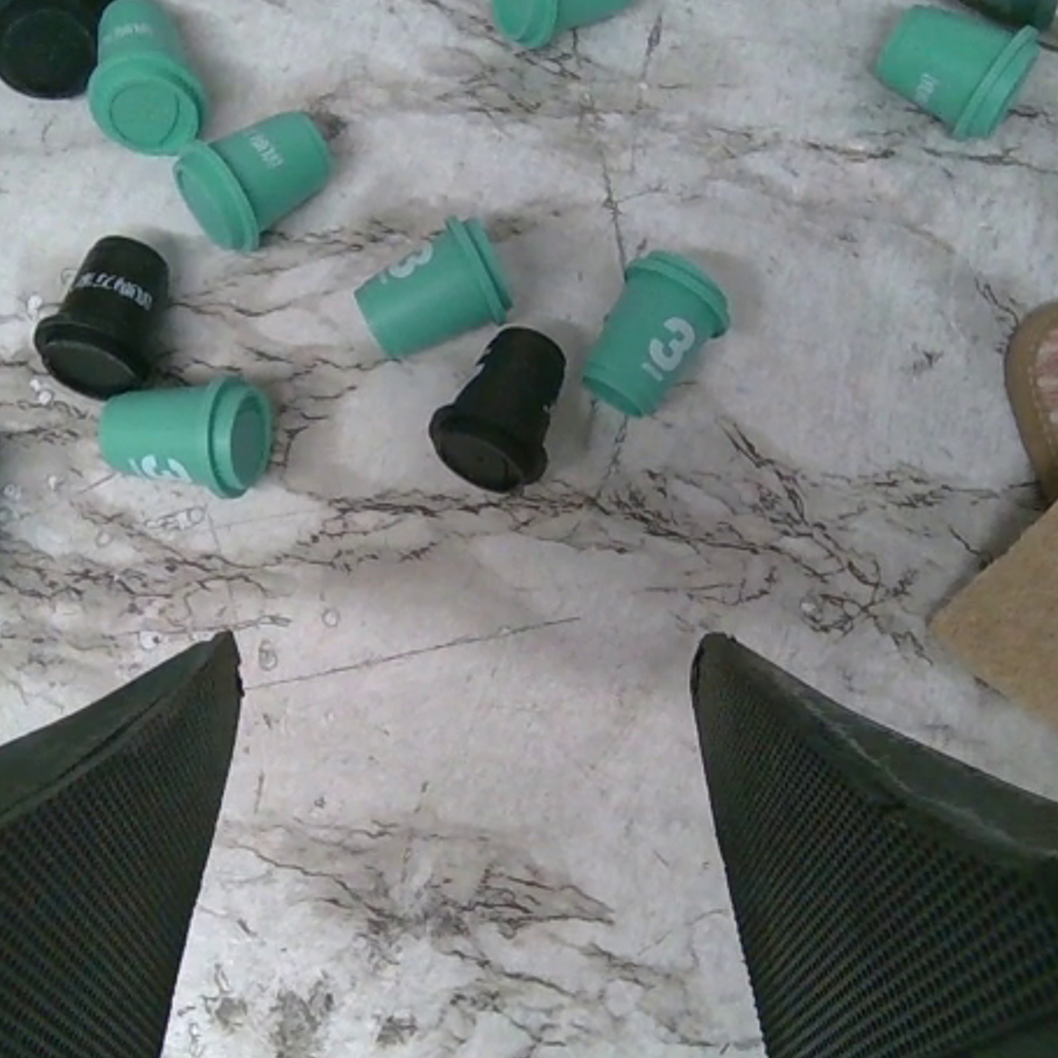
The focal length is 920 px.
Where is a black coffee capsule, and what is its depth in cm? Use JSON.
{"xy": [488, 434], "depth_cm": 25.7}
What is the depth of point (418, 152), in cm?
31.3
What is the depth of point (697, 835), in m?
0.27
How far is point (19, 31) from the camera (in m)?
0.29
